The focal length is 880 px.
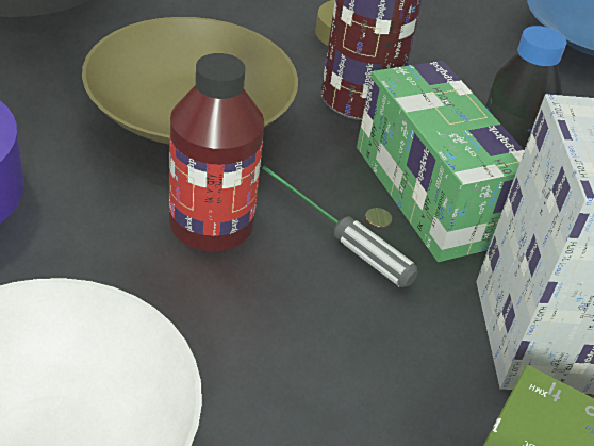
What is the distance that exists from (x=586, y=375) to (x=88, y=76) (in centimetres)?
41.7

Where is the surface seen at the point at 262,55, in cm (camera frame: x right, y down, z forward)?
(-2.9, -13.9, 73.4)

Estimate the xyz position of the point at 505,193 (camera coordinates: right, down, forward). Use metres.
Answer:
(0.139, -0.020, 0.589)

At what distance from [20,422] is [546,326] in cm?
29.8

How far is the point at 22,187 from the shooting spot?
0.618m

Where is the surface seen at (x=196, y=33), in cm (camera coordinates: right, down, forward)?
(-8.6, -16.1, 74.7)

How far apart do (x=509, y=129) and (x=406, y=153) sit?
0.077 metres

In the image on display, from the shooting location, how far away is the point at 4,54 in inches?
29.06

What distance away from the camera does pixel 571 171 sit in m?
0.452

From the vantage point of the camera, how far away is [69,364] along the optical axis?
1.653ft

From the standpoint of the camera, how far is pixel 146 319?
0.491 m

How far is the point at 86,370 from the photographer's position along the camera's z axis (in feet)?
1.651

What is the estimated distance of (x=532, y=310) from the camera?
1.616 ft

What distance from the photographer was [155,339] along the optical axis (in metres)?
0.489

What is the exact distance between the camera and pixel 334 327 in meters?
0.561

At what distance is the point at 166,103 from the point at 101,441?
314 mm
